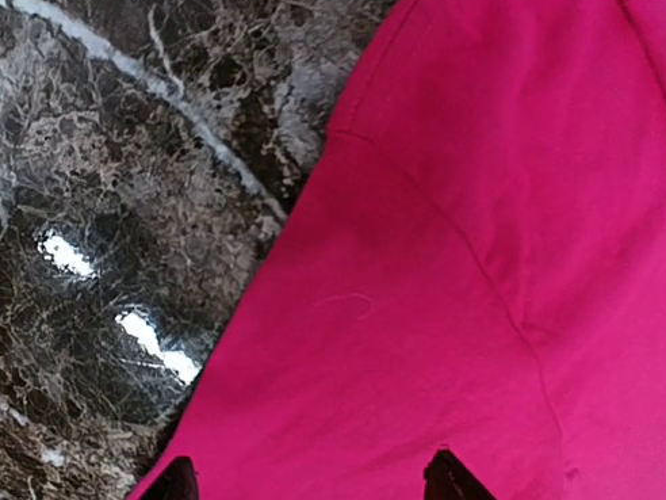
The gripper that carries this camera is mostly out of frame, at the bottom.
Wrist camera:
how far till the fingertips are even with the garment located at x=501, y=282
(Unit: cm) 6.2 cm
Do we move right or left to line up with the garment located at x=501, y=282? right
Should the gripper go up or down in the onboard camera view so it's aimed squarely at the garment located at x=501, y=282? up
